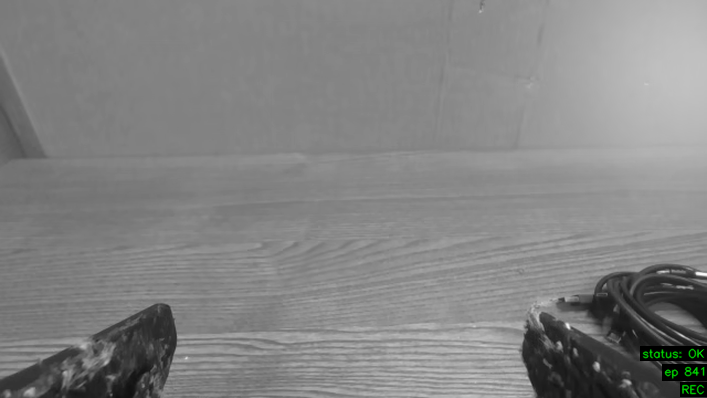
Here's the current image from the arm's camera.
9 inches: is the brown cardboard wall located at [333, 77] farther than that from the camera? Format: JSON {"result": true}
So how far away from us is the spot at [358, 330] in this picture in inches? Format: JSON {"result_in": 11.8}
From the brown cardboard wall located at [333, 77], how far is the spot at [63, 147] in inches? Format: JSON {"result_in": 18.7}
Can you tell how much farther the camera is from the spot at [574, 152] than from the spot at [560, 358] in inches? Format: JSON {"result_in": 21.0}
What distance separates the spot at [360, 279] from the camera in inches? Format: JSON {"result_in": 13.8}
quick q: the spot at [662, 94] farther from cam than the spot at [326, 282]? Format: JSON {"result": true}
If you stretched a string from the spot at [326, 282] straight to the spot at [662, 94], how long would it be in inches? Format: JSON {"result_in": 25.6}
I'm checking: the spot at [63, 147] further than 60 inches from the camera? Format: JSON {"result": false}
